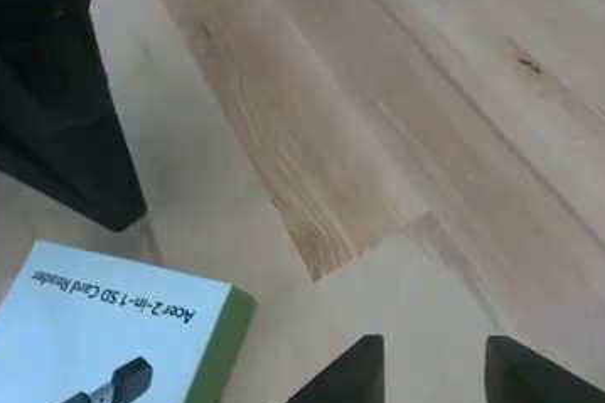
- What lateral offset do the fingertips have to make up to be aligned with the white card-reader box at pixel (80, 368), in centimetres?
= 10.5 left
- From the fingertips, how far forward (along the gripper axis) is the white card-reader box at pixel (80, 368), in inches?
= 1.9
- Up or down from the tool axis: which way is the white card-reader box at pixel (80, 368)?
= down
